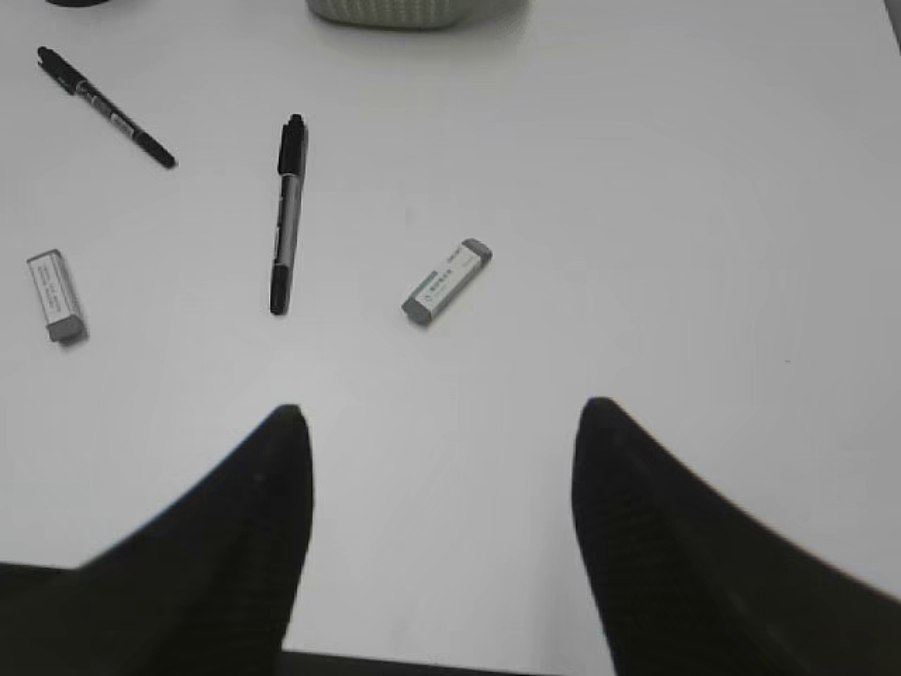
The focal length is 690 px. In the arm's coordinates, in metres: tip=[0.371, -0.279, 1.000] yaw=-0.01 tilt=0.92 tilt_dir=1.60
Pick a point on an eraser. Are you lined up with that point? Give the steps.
Eraser: at (461, 266)
Going straight down, the gripper lands at: (460, 597)
Error right in the image: about 0.003 m
Error up in the image: about 0.167 m
Image right, in the arm's axes = (cos(yaw), sin(yaw)) = (cos(-0.01), sin(-0.01)) = (1.000, -0.010)
Image up, in the arm's axes = (-sin(yaw), cos(yaw)) = (0.010, 1.000)
Move = error right * image right + error up * image up = 0.003 * (1.000, -0.010) + 0.167 * (0.010, 1.000) = (0.005, 0.167) m
Goal = tip + move = (0.371, -0.279) + (0.005, 0.167) = (0.376, -0.112) m
Length of the move = sqrt(0.005^2 + 0.167^2) = 0.167 m
Lined up (within 0.02 m)? 0.167 >= 0.02, so no
